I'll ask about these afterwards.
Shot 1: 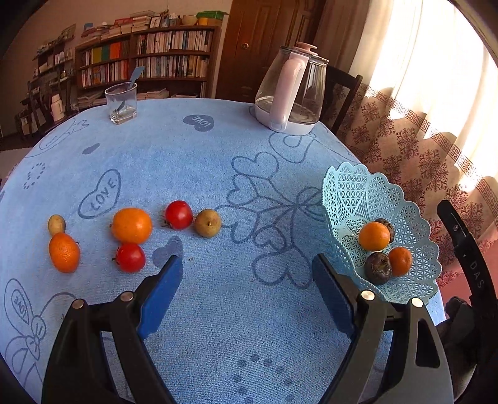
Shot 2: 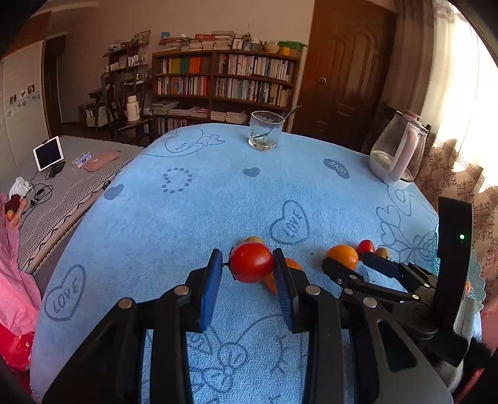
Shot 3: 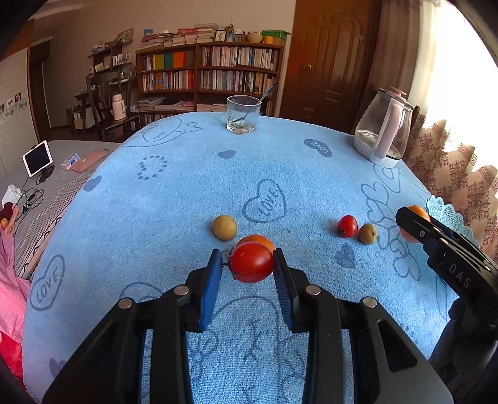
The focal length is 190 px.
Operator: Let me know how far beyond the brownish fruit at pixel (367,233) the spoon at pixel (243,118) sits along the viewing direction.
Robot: Roughly 0.180m.
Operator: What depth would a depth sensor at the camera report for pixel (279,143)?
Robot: Around 0.385m.
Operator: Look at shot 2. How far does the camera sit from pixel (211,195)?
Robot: Roughly 0.279m.
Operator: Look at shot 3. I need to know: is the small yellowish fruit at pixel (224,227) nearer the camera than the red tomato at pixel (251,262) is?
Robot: no
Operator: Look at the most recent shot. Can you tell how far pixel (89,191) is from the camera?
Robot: Looks like 0.218m.
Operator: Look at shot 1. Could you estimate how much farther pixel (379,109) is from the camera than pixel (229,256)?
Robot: About 0.612m.
